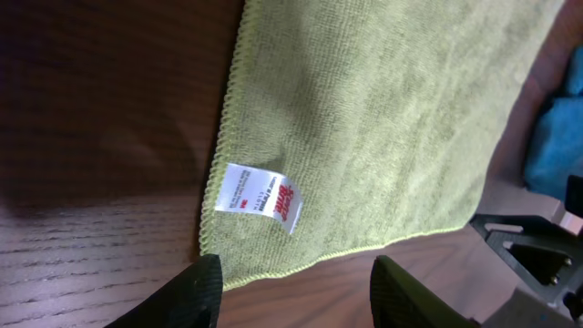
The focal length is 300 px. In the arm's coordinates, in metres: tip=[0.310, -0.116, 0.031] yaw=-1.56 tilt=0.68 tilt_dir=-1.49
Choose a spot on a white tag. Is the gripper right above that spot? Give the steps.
White tag: pixel (260, 192)
Going straight down, the gripper lands at: (229, 211)
Gap right in the image: about 0.015 m
Gap up in the image: about 0.005 m
Image right, in the arm's axes = (cos(yaw), sin(yaw)) = (cos(-1.56), sin(-1.56)) = (0.011, -1.000)
Image up, in the arm's axes = (-sin(yaw), cos(yaw)) = (1.000, 0.011)
Move = gap right * image right + gap up * image up = 0.015 * (0.011, -1.000) + 0.005 * (1.000, 0.011) = (0.005, -0.015) m
Target = tip + move = (0.310, -0.116) + (0.005, -0.015) = (0.315, -0.131) m
Length of the move = sqrt(0.005^2 + (-0.015)^2) = 0.016 m
Lined up (within 0.02 m)? 0.016 < 0.02, so yes
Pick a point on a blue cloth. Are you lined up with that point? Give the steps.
Blue cloth: pixel (553, 163)
Going straight down, the gripper lands at: (229, 211)
Gap right in the image: about 0.434 m
Gap up in the image: about -0.077 m (measured parallel to the ground, though from here the point appears above the landing spot)
Image right, in the arm's axes = (cos(yaw), sin(yaw)) = (cos(-1.56), sin(-1.56)) = (0.011, -1.000)
Image up, in the arm's axes = (-sin(yaw), cos(yaw)) = (1.000, 0.011)
Move = gap right * image right + gap up * image up = 0.434 * (0.011, -1.000) + (-0.077) * (1.000, 0.011) = (-0.072, -0.435) m
Target = tip + move = (0.310, -0.116) + (-0.072, -0.435) = (0.238, -0.551) m
Length of the move = sqrt((-0.072)^2 + (-0.435)^2) = 0.441 m
Lined up (within 0.02 m)? 0.441 >= 0.02, so no
